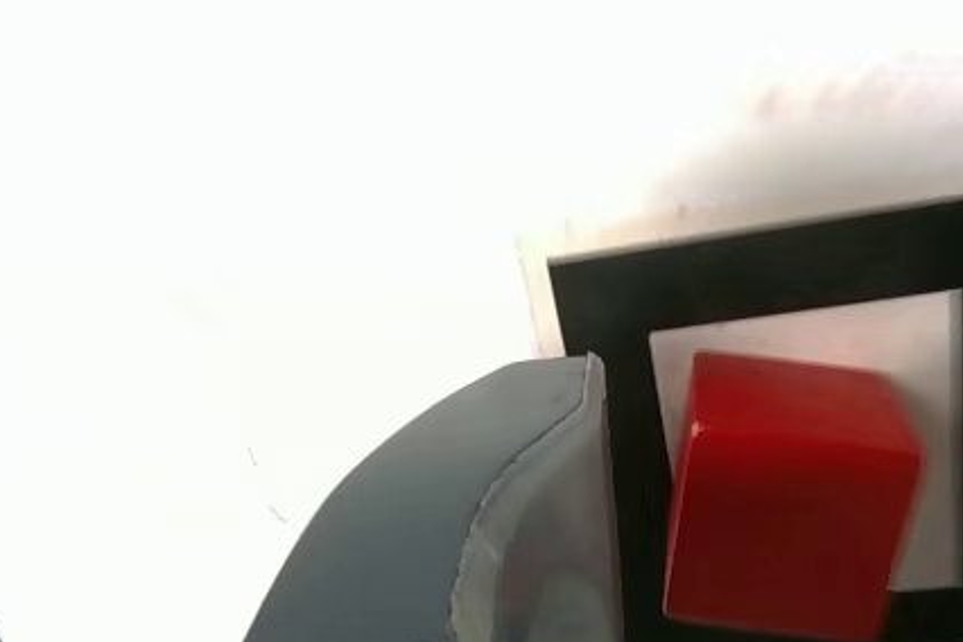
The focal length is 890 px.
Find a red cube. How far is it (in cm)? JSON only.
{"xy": [799, 469], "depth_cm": 15.3}
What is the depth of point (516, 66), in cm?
16.3
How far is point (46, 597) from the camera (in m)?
0.229
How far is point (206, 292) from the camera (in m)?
0.188
